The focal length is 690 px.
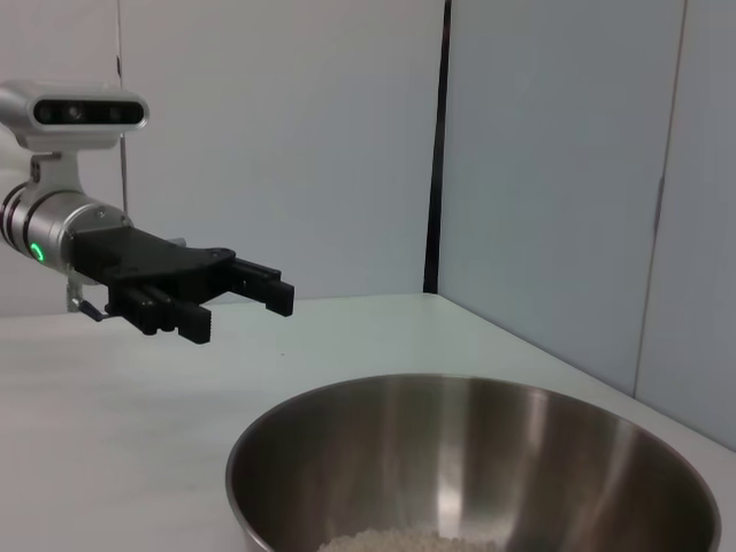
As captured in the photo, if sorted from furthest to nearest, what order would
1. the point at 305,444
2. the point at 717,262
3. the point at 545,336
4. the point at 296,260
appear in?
the point at 296,260
the point at 545,336
the point at 717,262
the point at 305,444

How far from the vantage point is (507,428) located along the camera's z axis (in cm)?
42.4

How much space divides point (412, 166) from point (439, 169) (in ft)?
0.142

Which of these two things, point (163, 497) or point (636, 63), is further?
point (636, 63)

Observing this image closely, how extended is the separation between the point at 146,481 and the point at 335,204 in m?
0.509

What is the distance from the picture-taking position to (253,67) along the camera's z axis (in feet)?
2.704

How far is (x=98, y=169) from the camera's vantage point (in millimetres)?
791

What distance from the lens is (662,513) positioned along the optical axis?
0.338 m

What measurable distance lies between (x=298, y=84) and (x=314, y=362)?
1.157 feet

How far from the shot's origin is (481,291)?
2.946 ft

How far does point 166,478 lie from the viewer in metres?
0.481

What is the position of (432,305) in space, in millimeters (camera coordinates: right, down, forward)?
(78, 38, 950)

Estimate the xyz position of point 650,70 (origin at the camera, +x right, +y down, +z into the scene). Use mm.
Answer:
(236, -178, 604)

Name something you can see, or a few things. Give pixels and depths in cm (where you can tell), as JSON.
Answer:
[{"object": "little rice", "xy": [408, 541]}, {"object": "bowl", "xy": [472, 461], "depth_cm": 42.6}]

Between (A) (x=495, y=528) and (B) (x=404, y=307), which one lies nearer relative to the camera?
(A) (x=495, y=528)

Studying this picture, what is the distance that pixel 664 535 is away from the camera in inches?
13.10

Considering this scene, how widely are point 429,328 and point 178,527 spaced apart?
0.465 metres

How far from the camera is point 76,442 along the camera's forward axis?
0.525 m
